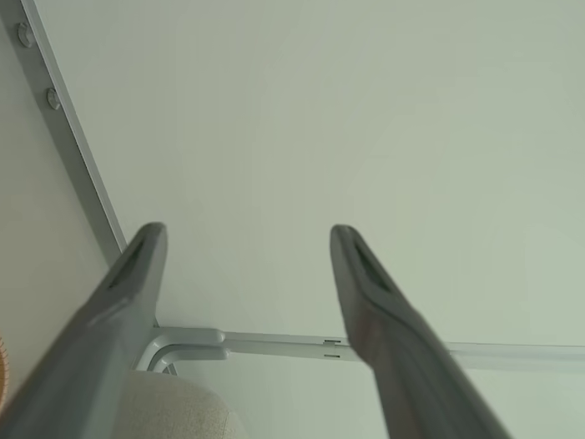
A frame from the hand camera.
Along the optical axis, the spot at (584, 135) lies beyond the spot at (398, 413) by 51.4 cm.
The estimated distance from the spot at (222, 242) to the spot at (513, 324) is 57.7 cm.
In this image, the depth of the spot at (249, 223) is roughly 73.8 cm.
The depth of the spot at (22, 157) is 60.4 cm.
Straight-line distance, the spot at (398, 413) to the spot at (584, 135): 65.0 cm.
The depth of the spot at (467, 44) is 53.1 cm.
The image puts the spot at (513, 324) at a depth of 83.0 cm.
